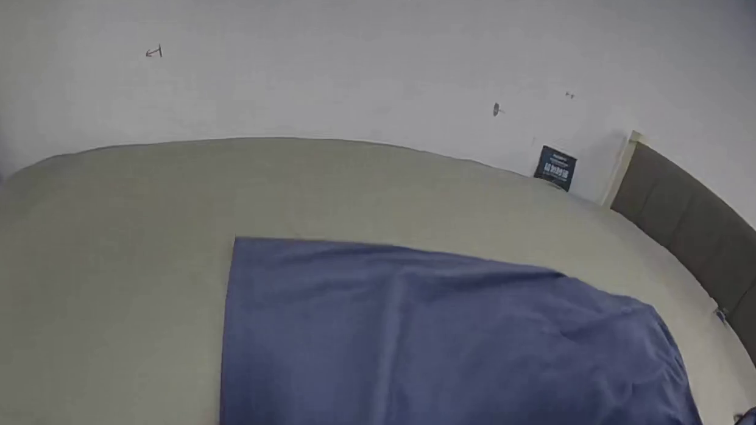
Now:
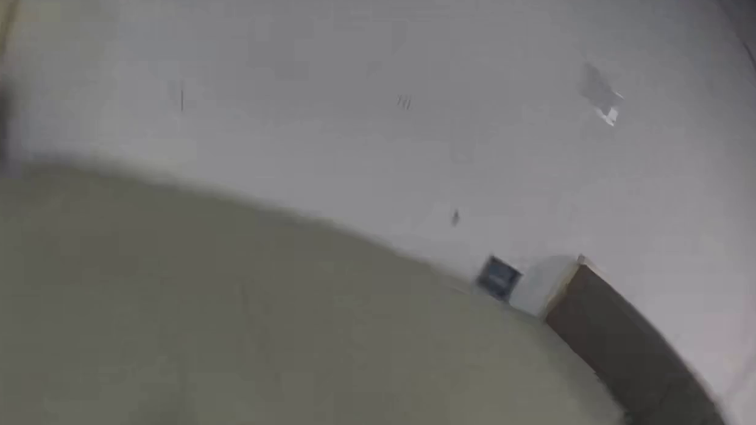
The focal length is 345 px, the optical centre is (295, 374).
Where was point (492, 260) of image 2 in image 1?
[545, 149]
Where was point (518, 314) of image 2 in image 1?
[585, 204]
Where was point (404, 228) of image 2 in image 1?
[443, 129]
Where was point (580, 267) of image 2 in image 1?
[636, 144]
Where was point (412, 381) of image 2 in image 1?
[508, 302]
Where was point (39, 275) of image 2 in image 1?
[50, 286]
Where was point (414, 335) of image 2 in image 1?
[494, 245]
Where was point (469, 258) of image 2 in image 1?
[521, 151]
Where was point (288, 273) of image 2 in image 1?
[334, 202]
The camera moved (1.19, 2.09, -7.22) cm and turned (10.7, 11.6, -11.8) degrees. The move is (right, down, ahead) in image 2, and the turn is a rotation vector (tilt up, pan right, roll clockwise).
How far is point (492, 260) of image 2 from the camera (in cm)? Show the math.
In image 1: (545, 149)
Lens distortion: too large to triangulate
Depth ≈ 111.7 cm
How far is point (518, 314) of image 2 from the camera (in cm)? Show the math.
In image 1: (585, 204)
Lens distortion: too large to triangulate
Depth ≈ 104.1 cm
